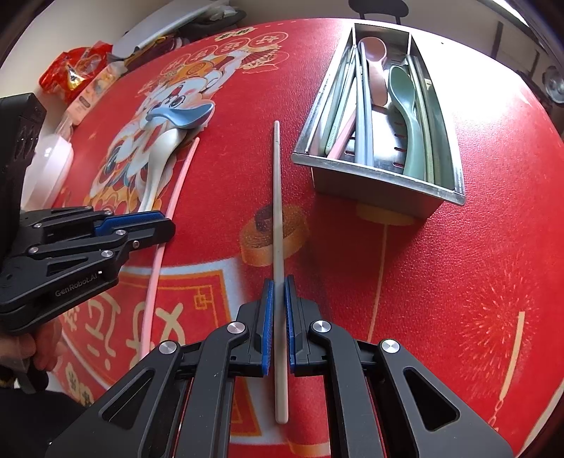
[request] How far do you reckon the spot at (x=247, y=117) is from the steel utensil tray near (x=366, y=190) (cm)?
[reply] 14.1 centimetres
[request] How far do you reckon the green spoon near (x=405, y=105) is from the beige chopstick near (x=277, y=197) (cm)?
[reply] 14.0 centimetres
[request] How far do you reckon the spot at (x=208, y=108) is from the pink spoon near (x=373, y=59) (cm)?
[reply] 19.4 centimetres
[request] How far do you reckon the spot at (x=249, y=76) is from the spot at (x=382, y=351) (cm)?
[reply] 29.7 centimetres
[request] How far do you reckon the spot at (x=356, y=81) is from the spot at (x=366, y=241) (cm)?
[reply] 15.9 centimetres
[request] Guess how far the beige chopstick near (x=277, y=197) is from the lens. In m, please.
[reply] 0.150 metres
